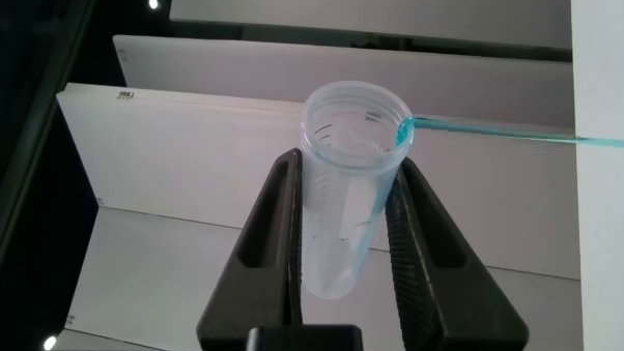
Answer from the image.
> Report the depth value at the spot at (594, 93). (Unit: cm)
Depth: 28.0 centimeters.
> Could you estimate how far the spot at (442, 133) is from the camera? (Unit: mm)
About 790 millimeters.
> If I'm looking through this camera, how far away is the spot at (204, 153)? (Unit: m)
Looks like 0.970 meters.
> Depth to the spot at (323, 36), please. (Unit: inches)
I'd estimate 55.9 inches.
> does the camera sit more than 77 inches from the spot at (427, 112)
No
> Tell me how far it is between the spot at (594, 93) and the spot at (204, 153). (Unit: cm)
Close to 88.1 centimeters.
